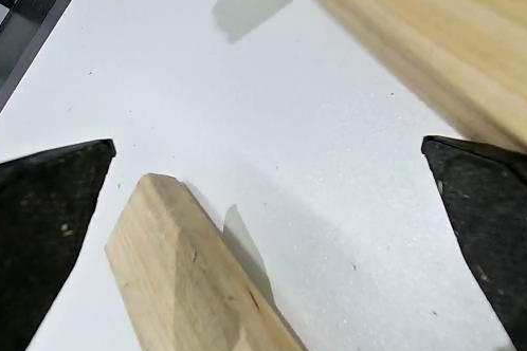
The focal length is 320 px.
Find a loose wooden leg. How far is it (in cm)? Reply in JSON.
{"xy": [198, 296], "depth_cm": 11.3}
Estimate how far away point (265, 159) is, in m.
0.143
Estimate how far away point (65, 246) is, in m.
0.076
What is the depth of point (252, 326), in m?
0.101
